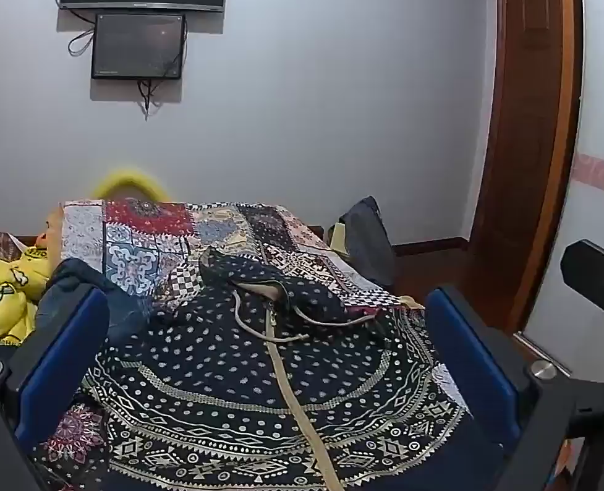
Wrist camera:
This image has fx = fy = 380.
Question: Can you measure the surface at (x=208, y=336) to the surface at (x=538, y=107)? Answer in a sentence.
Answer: The actual distance between the surface at (x=208, y=336) and the surface at (x=538, y=107) is close to 2.13 m.

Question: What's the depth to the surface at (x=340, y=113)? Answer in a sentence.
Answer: In camera coordinates, the surface at (x=340, y=113) has a depth of 1.85 m.

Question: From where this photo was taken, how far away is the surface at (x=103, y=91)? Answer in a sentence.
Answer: The surface at (x=103, y=91) has a depth from the camera of 1.39 m.

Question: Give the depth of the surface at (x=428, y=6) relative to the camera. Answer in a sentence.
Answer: The distance between the camera and the surface at (x=428, y=6) comes out to 1.78 m.

